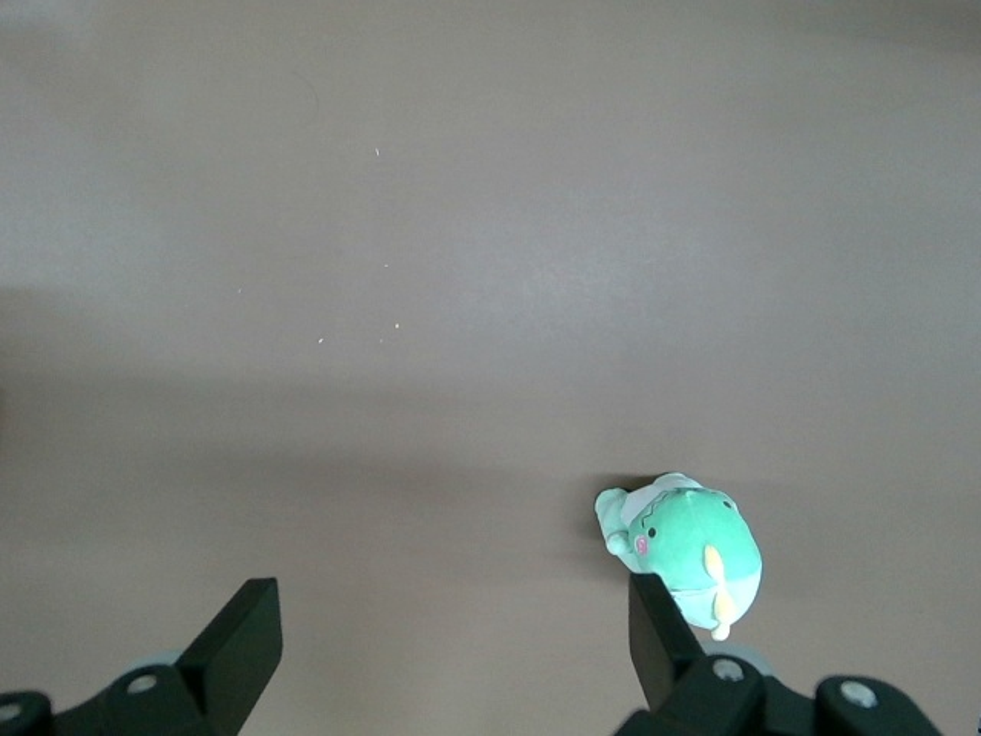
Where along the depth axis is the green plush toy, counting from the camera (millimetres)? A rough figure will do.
468 mm.
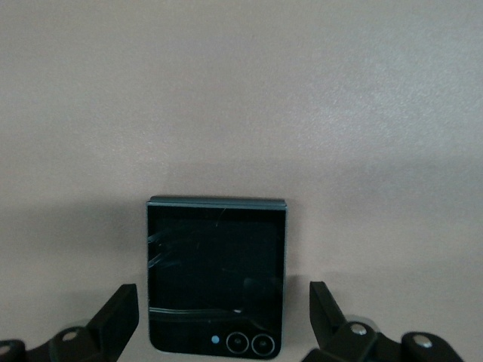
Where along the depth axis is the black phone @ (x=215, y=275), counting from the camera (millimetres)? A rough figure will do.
148 mm.
